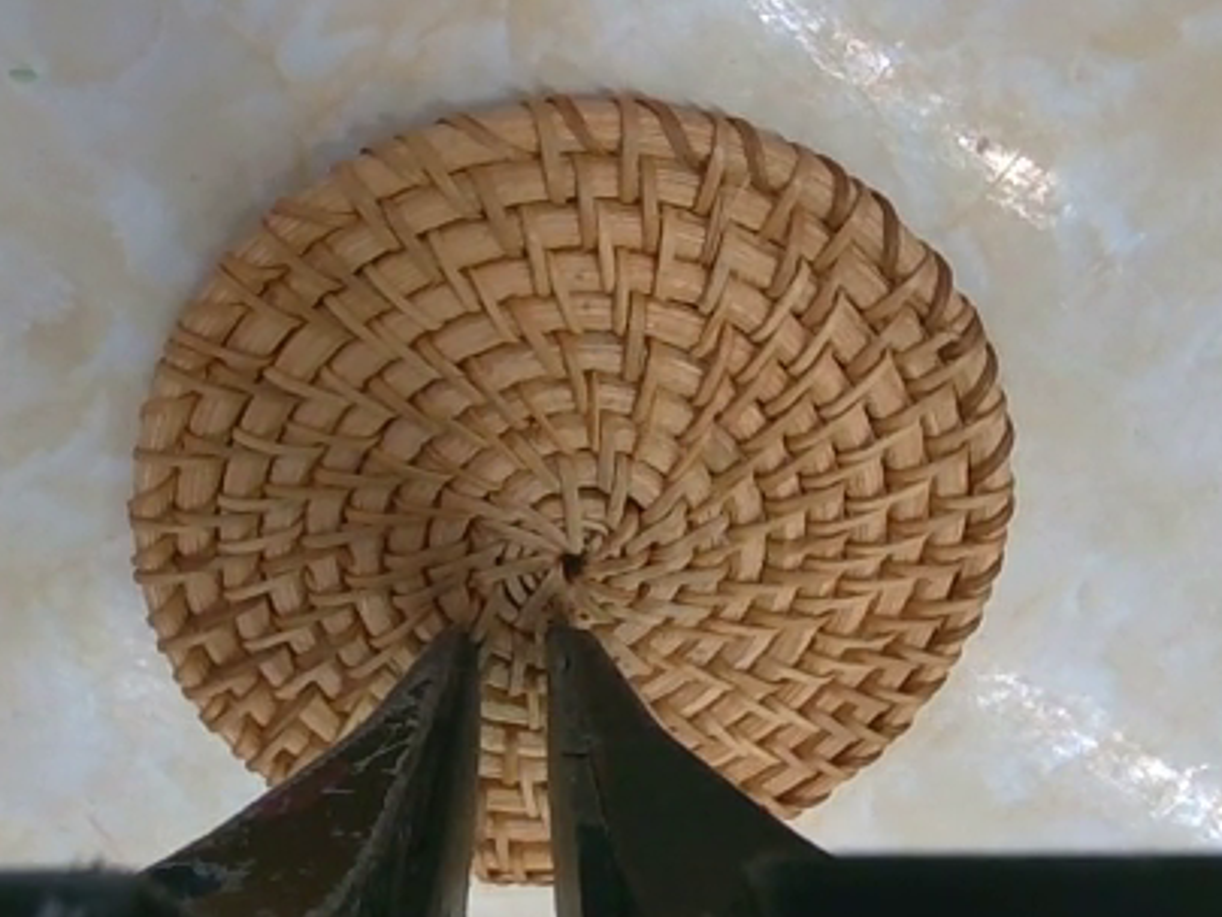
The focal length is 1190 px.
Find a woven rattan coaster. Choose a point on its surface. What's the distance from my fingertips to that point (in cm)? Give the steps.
Where the fingertips would meet: pixel (511, 646), depth ≈ 14.9 cm
Woven rattan coaster: pixel (606, 361), depth ≈ 13.5 cm
Ahead = object depth - fingertip depth = 13.5 - 14.9 = -1.4 cm
Right of the fingertips ≈ 1.1 cm
Down from the fingertips ≈ -3.4 cm
Distance = √(ahead² + right² + down²) = √((-1.4)² + 1.1² + (-3.4)²) = 3.8 cm
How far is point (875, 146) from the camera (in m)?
0.131
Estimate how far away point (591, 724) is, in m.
0.108
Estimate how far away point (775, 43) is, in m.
0.125
